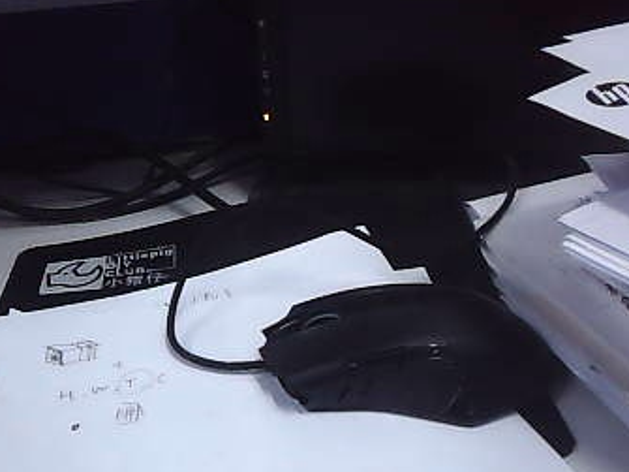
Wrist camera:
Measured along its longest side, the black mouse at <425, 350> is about 12 cm.
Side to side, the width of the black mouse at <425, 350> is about 6 cm.
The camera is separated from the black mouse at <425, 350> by 34 cm.
